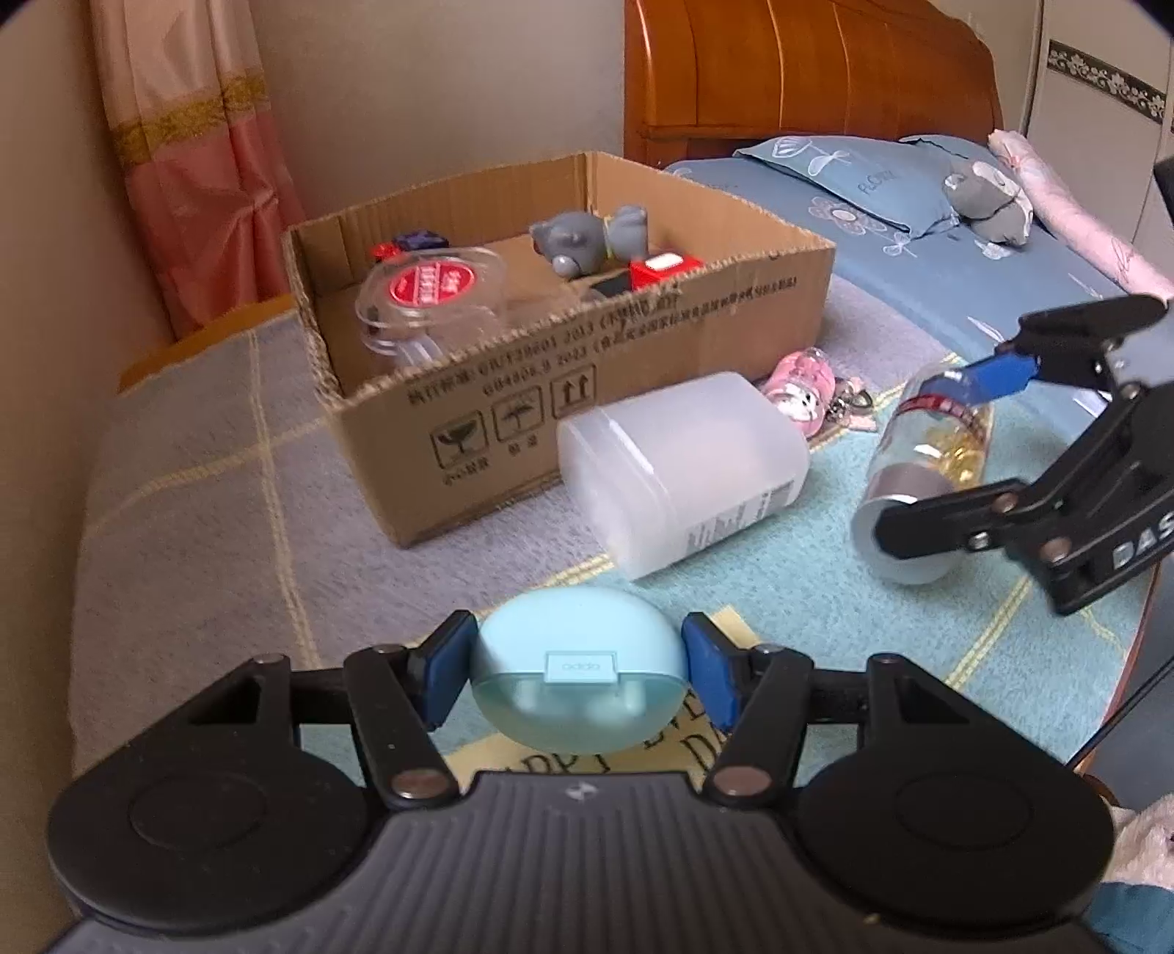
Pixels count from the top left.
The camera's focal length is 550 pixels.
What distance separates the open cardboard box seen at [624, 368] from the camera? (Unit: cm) 21.5 cm.
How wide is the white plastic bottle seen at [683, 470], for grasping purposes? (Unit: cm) 6.4 cm.
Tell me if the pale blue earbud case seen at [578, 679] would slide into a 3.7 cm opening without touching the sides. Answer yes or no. No.
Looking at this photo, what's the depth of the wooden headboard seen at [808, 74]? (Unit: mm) 913 mm.
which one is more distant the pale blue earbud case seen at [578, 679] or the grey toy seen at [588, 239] The grey toy.
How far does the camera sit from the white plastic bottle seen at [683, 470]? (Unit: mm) 187 mm.
